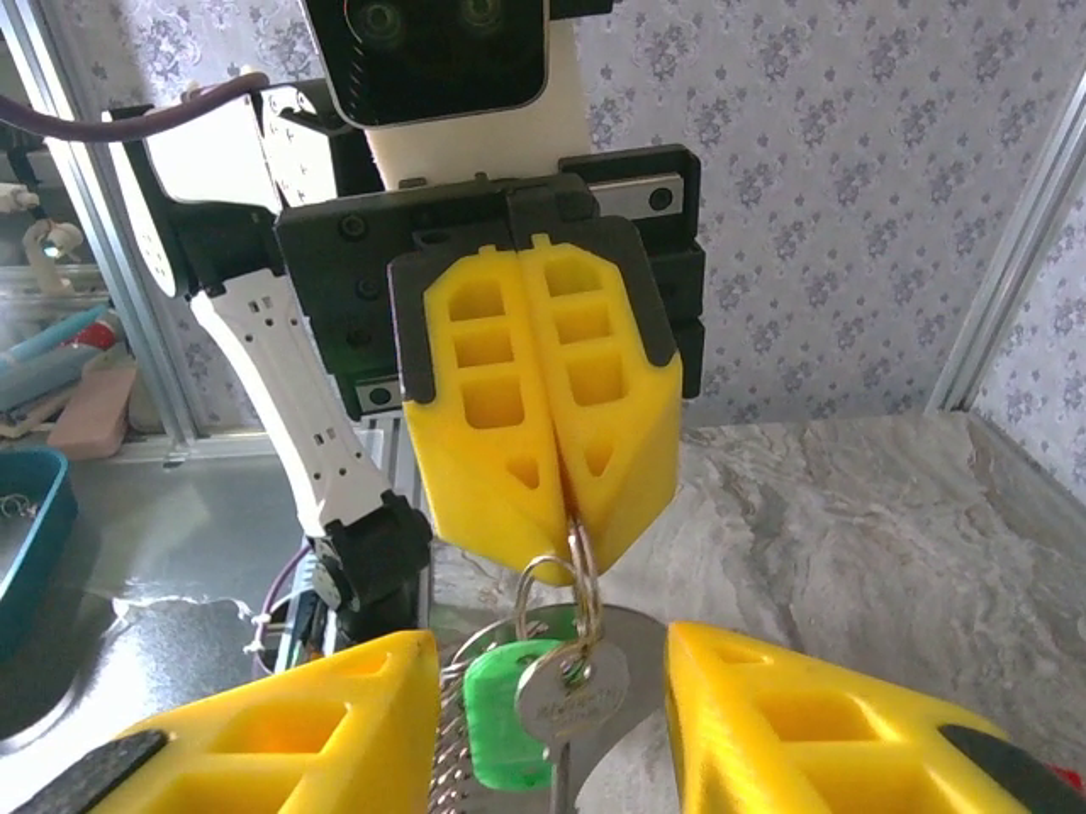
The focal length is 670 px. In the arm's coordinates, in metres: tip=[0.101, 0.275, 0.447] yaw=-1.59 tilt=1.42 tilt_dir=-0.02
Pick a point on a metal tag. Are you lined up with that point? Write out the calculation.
Metal tag: at (570, 694)
Going straight down, the gripper lands at: (549, 712)
Offset right in the image ≈ 0.004 m
Offset up in the image ≈ 0.004 m
Image right, in the arm's axes = (cos(yaw), sin(yaw)) = (cos(-1.59), sin(-1.59)) = (-0.019, -1.000)
Image up, in the arm's axes = (-sin(yaw), cos(yaw)) = (1.000, -0.019)
Move = offset right × image right + offset up × image up = 0.004 × (-0.019, -1.000) + 0.004 × (1.000, -0.019) = (0.004, -0.004) m
Target = tip + move = (0.101, 0.275) + (0.004, -0.004) = (0.105, 0.271) m
Distance to move = √(0.004² + (-0.004)²) = 0.006 m
Lined up (within 0.02 m)? 0.006 < 0.02, so yes
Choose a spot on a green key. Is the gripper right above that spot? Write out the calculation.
Green key: at (506, 755)
Going straight down, the gripper lands at: (549, 712)
Offset right in the image ≈ -0.006 m
Offset up in the image ≈ 0.002 m
Image right, in the arm's axes = (cos(yaw), sin(yaw)) = (cos(-1.59), sin(-1.59)) = (-0.019, -1.000)
Image up, in the arm's axes = (-sin(yaw), cos(yaw)) = (1.000, -0.019)
Move = offset right × image right + offset up × image up = -0.006 × (-0.019, -1.000) + 0.002 × (1.000, -0.019) = (0.002, 0.006) m
Target = tip + move = (0.101, 0.275) + (0.002, 0.006) = (0.103, 0.281) m
Distance to move = √(0.002² + 0.006²) = 0.006 m
Lined up (within 0.02 m)? 0.006 < 0.02, so yes
